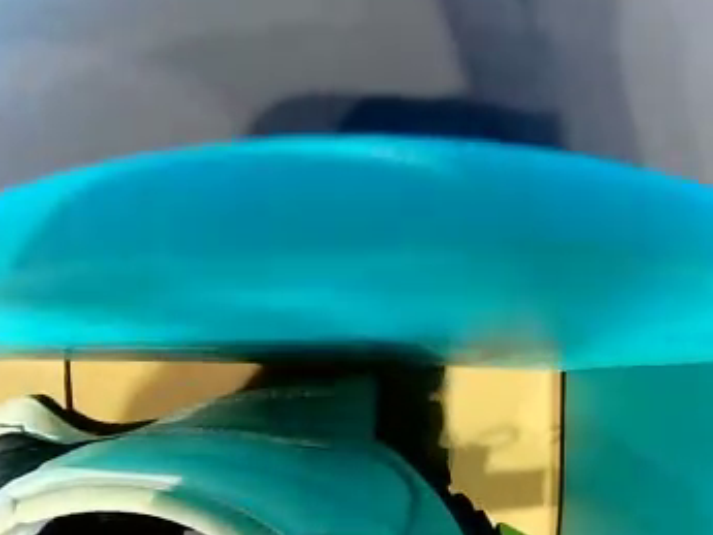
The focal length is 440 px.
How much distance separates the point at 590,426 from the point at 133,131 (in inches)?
9.34

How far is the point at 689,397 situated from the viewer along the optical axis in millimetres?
75

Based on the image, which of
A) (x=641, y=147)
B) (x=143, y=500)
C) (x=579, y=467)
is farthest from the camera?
(x=641, y=147)

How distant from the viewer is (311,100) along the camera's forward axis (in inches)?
7.31

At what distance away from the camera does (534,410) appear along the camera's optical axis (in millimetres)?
149

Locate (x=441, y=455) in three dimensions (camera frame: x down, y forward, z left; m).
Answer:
(0.069, 0.148, -0.030)

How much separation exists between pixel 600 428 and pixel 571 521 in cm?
4.5

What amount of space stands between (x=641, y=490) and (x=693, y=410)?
0.033m

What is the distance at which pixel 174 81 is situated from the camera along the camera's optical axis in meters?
0.194

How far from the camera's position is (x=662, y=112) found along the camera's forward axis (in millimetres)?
179

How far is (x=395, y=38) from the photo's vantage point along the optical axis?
19.1 centimetres

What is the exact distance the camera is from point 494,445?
5.80 inches

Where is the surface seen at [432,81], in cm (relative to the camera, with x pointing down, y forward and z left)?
(-8.5, 18.5, -3.0)

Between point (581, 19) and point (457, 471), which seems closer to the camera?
point (457, 471)

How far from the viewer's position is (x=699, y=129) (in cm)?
17.7

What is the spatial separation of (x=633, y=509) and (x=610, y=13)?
0.831 feet

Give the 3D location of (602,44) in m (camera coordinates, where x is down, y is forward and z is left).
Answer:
(-0.129, 0.188, -0.119)

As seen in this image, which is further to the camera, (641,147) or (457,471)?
(641,147)

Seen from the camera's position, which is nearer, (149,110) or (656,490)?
(656,490)

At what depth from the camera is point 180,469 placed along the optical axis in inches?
3.03

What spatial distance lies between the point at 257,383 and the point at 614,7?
0.272 meters

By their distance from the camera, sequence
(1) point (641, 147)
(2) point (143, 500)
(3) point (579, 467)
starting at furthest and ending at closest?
(1) point (641, 147), (3) point (579, 467), (2) point (143, 500)

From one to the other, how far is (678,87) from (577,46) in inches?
2.52
